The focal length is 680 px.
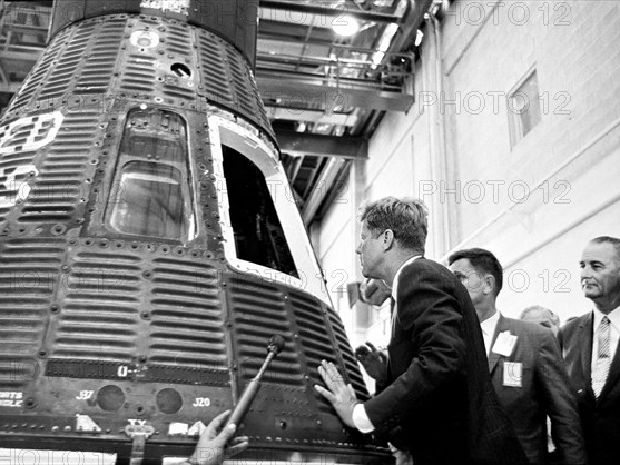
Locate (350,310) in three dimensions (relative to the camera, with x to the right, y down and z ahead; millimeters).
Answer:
(645, 1264, 10966)

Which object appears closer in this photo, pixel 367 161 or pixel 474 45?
pixel 474 45

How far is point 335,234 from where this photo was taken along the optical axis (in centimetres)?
1292

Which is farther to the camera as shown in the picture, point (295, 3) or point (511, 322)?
point (295, 3)

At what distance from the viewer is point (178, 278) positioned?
191 centimetres

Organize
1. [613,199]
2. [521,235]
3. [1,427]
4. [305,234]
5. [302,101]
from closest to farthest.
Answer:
[1,427] < [305,234] < [613,199] < [521,235] < [302,101]

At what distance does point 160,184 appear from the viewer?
89.4 inches

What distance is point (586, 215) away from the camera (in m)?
5.01

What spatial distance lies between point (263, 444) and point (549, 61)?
17.3ft

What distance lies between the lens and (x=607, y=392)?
238 centimetres

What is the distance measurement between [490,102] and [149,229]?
18.6 ft

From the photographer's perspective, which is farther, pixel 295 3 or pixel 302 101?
pixel 302 101

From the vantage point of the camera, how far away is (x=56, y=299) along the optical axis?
179cm

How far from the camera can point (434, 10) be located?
8.48 metres

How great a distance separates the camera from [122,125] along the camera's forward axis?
7.42 ft

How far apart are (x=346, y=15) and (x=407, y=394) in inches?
267

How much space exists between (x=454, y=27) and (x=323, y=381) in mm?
6972

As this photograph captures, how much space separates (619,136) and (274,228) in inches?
115

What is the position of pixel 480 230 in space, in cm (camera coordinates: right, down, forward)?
(160, -2, 640)

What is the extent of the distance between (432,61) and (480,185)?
82.6 inches

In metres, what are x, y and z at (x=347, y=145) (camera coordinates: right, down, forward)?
(0.61, -1.41, 10.96)

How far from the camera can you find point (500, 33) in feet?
23.0

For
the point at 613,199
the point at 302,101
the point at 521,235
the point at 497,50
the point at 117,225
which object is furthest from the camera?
the point at 302,101
